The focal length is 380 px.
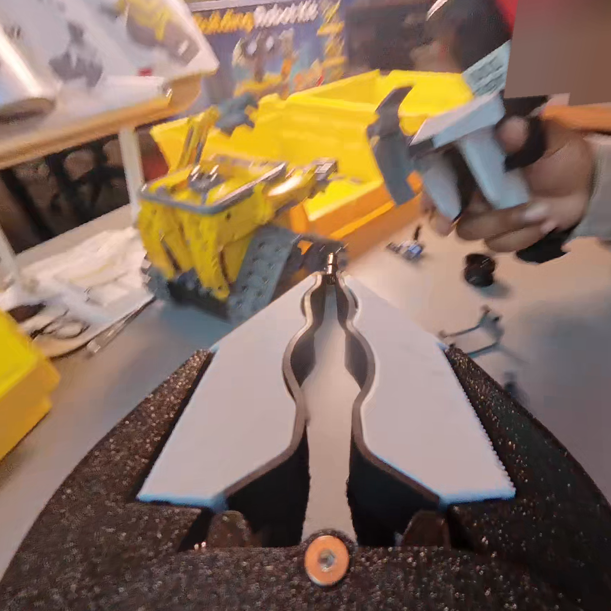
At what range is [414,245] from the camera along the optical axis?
0.39 meters

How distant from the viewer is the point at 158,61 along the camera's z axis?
1.262 feet

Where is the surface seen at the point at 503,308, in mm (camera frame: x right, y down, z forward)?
(172, 4, 315)

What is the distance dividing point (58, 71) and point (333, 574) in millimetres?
402

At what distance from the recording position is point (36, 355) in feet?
0.87

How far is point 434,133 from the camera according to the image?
19.6cm

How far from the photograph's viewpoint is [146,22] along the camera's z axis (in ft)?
1.25

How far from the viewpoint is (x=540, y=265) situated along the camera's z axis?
1.163 ft

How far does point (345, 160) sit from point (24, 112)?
15.16 inches

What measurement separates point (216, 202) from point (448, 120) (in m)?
0.16

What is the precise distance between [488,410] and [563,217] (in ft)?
0.89

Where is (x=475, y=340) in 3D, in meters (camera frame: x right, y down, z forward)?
(0.136, 0.028, 0.292)

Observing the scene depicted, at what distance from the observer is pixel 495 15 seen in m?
0.26

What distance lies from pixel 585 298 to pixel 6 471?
449 millimetres

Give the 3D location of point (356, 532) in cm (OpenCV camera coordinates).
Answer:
(2.8, 12.0, 19.6)

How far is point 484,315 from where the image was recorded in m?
0.30

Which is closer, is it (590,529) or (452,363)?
(590,529)

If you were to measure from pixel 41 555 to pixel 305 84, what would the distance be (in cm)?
74.3

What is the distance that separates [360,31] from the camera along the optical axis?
27.89 inches
